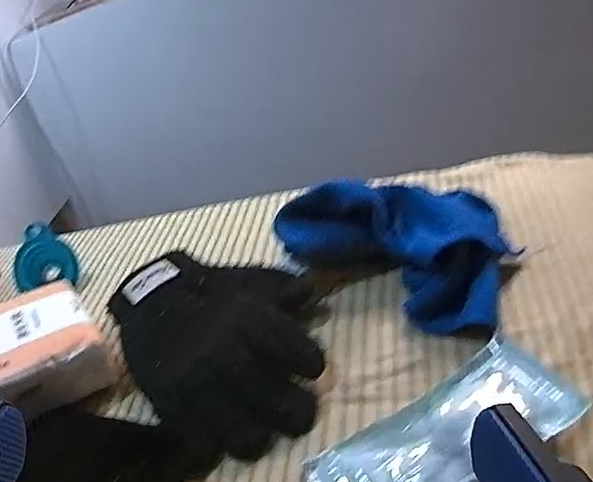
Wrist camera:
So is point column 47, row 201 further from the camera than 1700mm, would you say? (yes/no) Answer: no
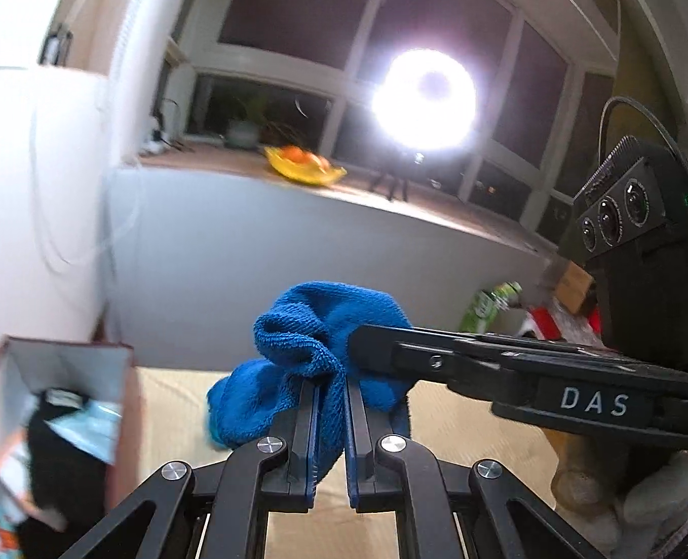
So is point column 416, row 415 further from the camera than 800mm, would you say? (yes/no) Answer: no
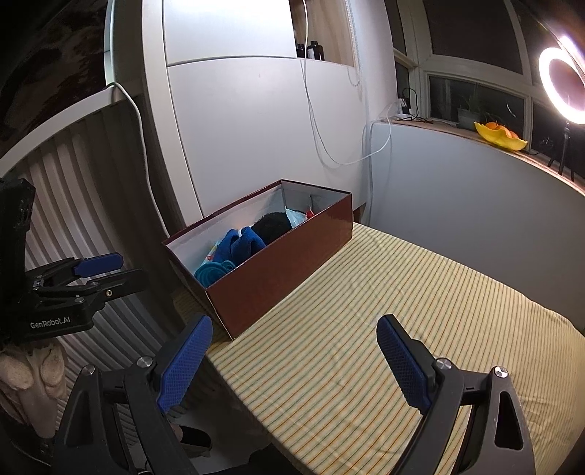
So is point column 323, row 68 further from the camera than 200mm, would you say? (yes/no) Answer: yes
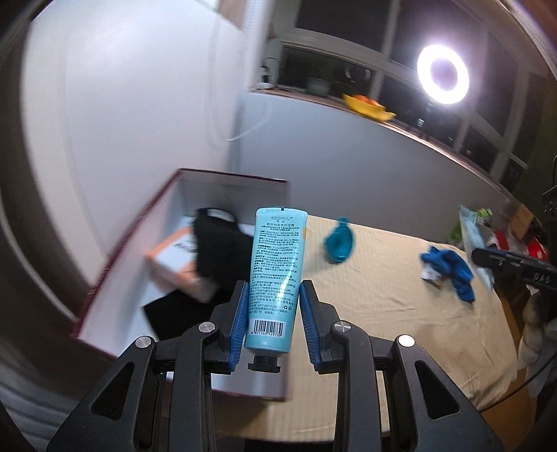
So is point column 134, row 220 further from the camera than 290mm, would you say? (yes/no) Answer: no
